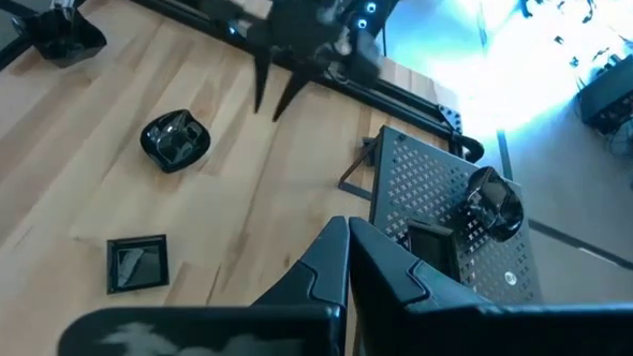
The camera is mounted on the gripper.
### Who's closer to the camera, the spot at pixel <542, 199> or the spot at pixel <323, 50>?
The spot at pixel <323, 50>

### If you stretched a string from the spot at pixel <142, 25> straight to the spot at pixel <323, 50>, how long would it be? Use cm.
43.5 centimetres

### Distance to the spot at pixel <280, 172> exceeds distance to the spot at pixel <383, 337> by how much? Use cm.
47.9 centimetres

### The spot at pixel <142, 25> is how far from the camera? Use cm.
60.4 centimetres

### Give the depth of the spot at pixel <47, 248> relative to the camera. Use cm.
38.7 centimetres

